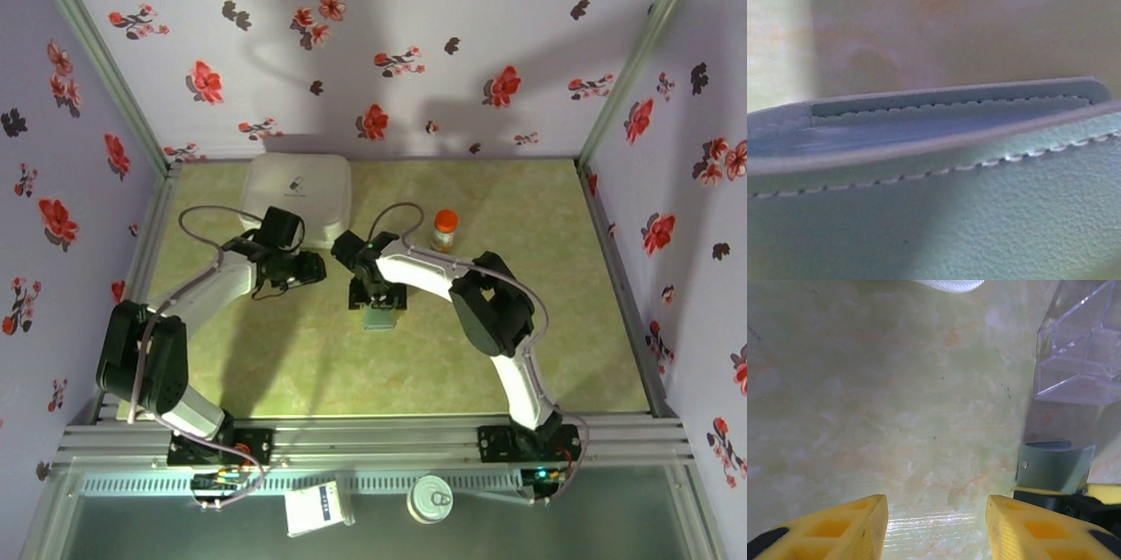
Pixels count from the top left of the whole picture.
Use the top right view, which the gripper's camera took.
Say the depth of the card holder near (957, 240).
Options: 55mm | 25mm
55mm
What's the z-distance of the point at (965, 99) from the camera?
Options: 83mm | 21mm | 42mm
83mm
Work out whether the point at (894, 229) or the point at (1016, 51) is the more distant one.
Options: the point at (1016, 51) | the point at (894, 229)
the point at (1016, 51)
